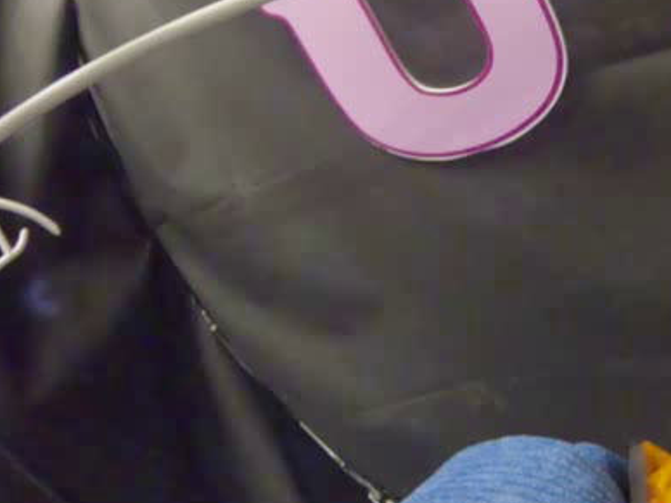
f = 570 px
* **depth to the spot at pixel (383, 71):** 51.1cm
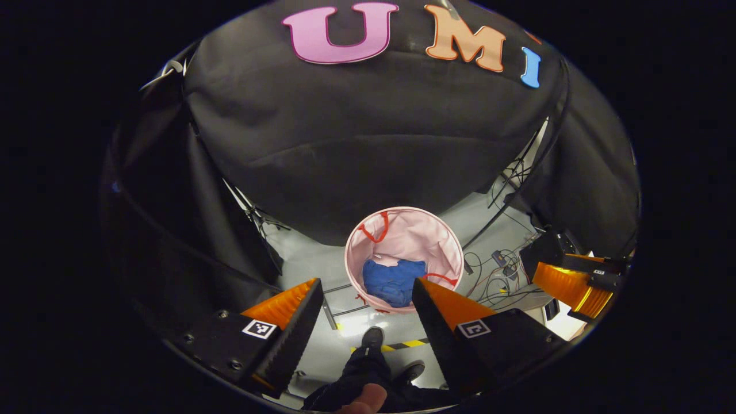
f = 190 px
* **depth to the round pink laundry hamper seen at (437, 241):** 61.0cm
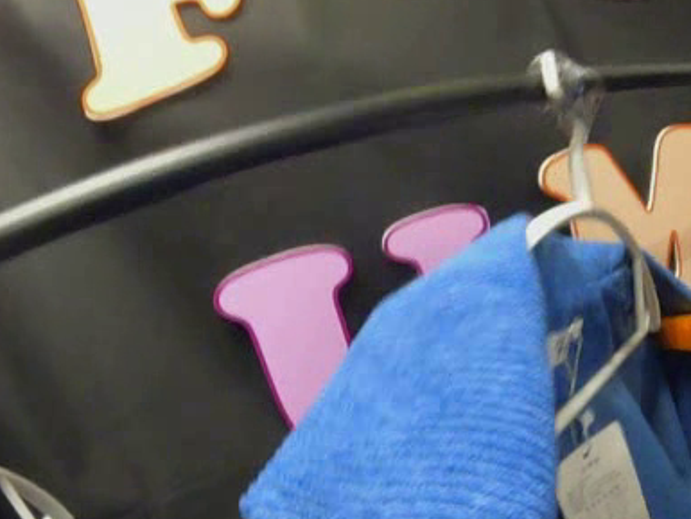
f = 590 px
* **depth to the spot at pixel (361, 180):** 64.0cm
